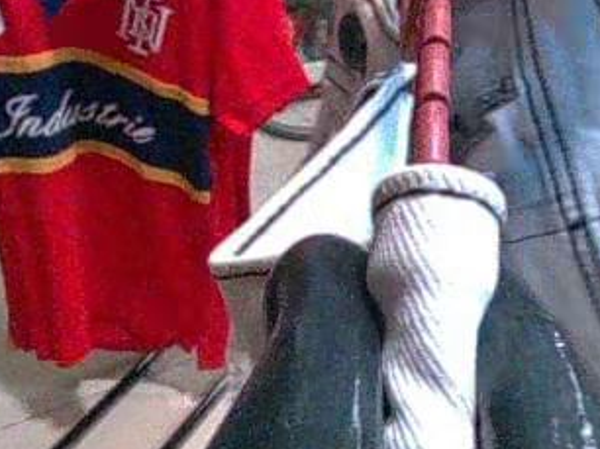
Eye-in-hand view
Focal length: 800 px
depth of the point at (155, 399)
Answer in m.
1.198m, roughly.
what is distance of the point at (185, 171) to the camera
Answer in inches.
Estimated at 38.3in.
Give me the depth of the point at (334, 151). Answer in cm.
Roughly 11.6cm.
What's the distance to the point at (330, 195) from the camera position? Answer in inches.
4.3in from the camera.
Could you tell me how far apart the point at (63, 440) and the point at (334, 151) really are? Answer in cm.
Straight line: 111.3cm.
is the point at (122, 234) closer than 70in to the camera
Yes.
